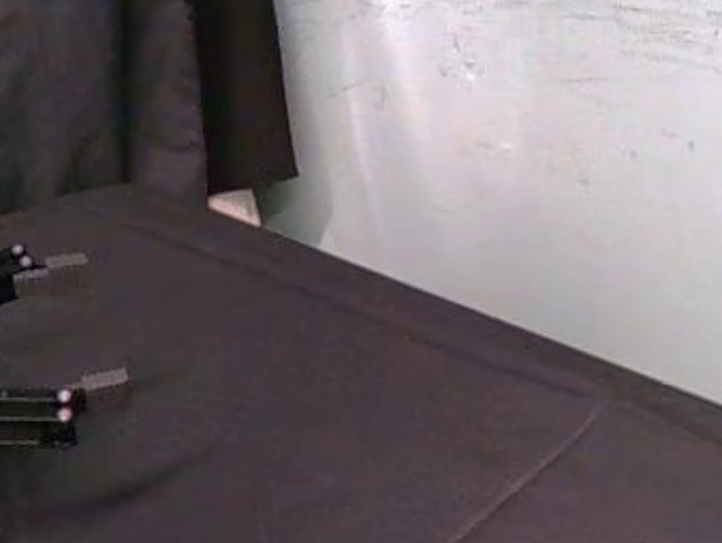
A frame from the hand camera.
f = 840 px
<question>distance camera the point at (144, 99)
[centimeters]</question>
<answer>86.5 centimeters.</answer>
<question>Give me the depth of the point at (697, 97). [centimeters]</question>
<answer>68.3 centimeters.</answer>
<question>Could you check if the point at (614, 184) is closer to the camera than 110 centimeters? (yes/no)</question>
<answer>Yes.</answer>
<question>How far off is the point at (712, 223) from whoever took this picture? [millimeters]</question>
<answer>709 millimeters.</answer>
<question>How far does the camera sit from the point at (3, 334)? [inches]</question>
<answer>23.1 inches.</answer>
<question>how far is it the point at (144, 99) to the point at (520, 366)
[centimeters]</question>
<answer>52.8 centimeters.</answer>
